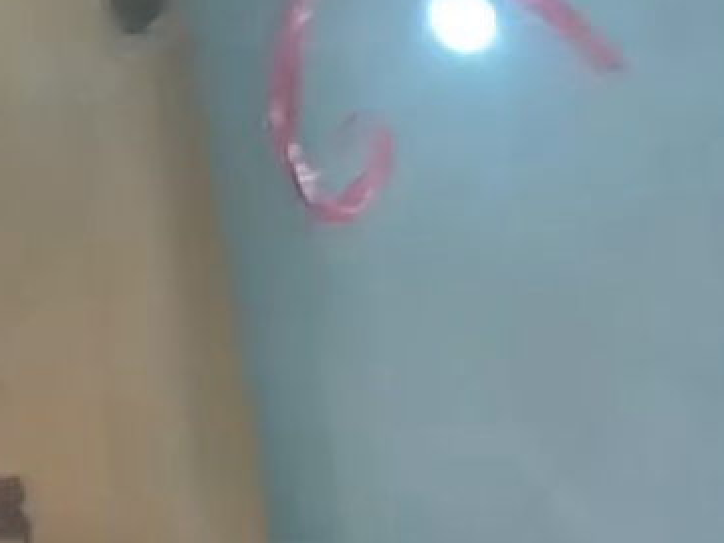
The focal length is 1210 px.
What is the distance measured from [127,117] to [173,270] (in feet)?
0.262

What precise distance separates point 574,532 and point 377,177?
0.941 feet

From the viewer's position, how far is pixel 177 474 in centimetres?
63.8

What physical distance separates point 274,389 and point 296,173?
0.504ft

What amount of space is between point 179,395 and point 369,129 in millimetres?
198

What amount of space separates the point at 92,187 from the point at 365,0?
0.216 metres

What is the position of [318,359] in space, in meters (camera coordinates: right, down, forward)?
(-0.029, 0.056, 0.768)

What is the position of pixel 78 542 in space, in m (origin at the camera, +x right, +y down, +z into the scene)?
(-0.158, 0.150, 0.663)

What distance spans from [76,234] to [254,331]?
0.201 metres

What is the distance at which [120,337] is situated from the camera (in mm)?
612

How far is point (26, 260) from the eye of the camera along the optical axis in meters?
0.594

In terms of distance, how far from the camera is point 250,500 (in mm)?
643

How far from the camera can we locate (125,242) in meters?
0.587

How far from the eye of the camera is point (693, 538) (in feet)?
2.751

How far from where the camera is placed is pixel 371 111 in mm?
711

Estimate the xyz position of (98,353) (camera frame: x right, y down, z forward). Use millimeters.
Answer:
(-137, 43, 615)

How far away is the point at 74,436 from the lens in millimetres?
635

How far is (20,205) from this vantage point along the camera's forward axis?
0.578 meters
